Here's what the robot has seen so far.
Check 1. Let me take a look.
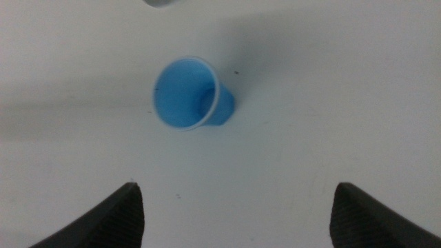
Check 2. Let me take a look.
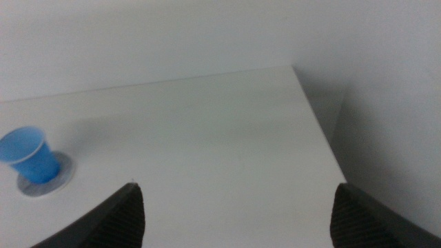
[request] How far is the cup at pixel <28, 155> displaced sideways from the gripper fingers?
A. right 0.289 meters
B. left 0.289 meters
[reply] B.
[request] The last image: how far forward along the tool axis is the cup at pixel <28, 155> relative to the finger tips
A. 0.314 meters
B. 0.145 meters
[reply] A.
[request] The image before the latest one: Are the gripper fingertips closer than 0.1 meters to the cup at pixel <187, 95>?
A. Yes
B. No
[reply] B.
